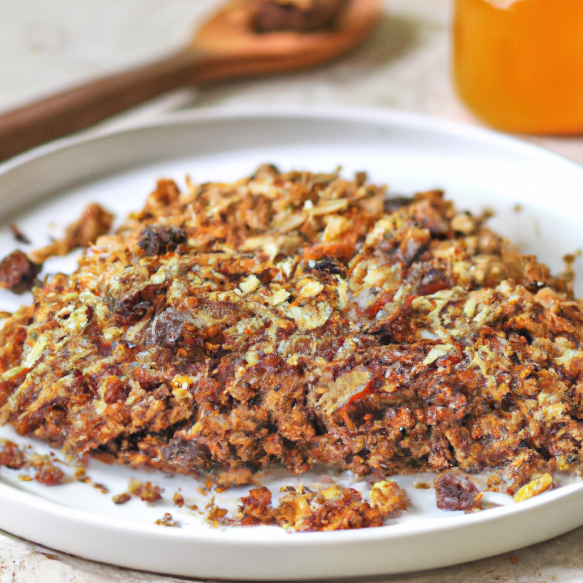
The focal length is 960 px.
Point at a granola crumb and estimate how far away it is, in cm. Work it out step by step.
Location: (145, 491)
Endpoints: (127, 485), (161, 496)
Size in pixels = √((161 − 127)² + (496 − 485)²) = 36 px
True size ≈ 1.0 cm
Distance = focal length × true size ÷ size in pixels = 960 × 1.0 ÷ 36 = 26.7 cm
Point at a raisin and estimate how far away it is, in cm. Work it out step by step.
Location: (161, 239)
Endpoints: (138, 243), (186, 235)
Size in pixels = √((186 − 138)² + (243 − 235)²) = 49 px
True size ≈ 1.6 cm
Distance = focal length × true size ÷ size in pixels = 960 × 1.6 ÷ 49 = 31.3 cm
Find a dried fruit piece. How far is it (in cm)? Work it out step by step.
Location: (456, 491)
Endpoints: (434, 479), (480, 505)
Size in pixels = √((480 − 434)² + (505 − 479)²) = 53 px
True size ≈ 1.5 cm
Distance = focal length × true size ÷ size in pixels = 960 × 1.5 ÷ 53 = 27.2 cm
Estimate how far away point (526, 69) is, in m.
0.415
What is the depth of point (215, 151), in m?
0.400
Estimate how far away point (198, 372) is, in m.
0.278
